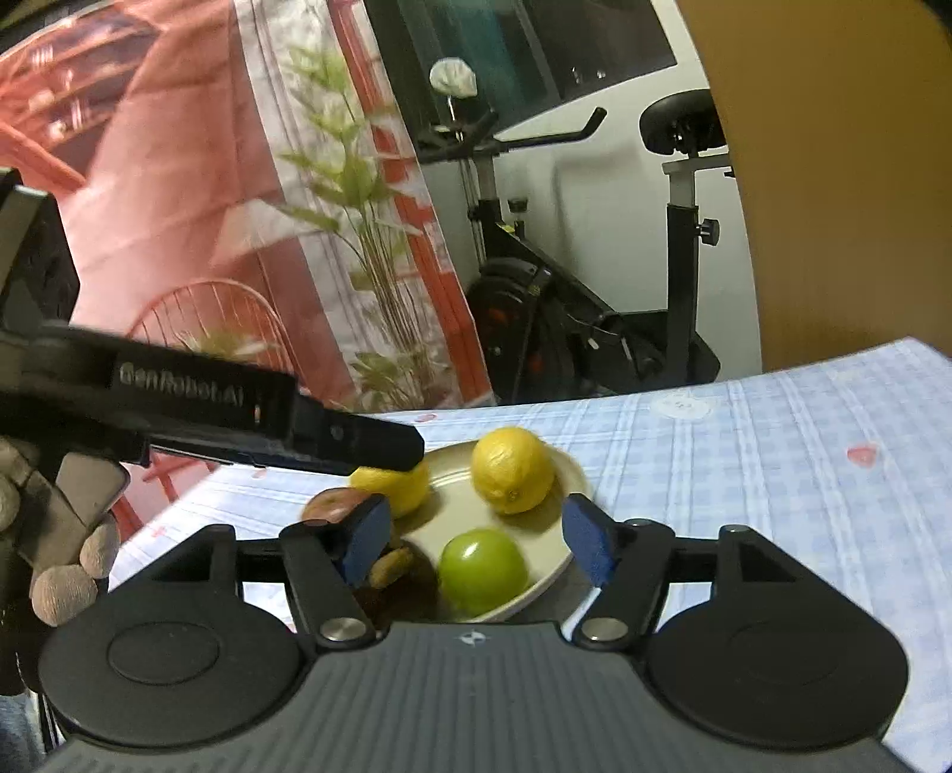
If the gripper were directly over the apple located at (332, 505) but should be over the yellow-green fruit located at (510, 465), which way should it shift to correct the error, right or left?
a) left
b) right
b
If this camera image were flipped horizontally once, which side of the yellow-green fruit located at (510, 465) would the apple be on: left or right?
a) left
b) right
b
